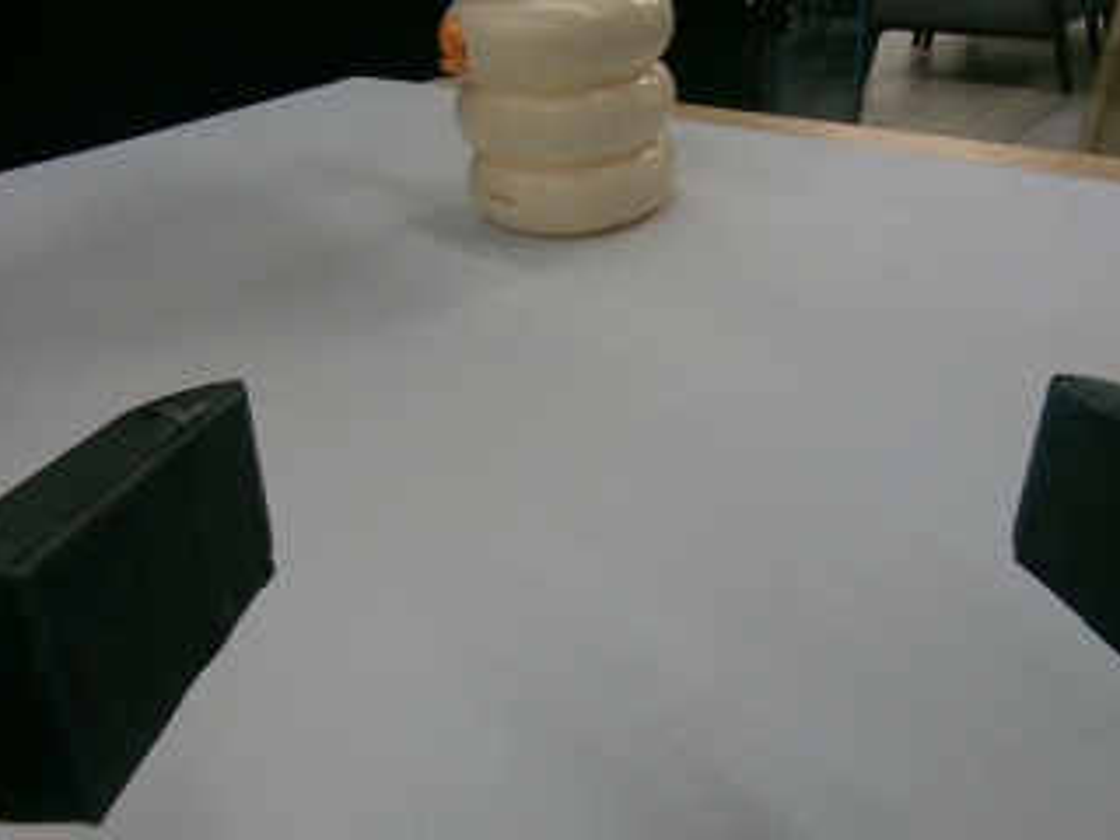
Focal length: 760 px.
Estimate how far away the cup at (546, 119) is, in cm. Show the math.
True span ≈ 9.4 cm
Edges: (460, 119), (670, 119)
Span in pixels = 670 - 460 = 210 px
Distance = focal length * true span / span in pixels = 760 * 9.4 / 210 = 34.0 cm
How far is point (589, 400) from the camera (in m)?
0.246
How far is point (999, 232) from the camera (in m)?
0.318
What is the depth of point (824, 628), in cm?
16.7
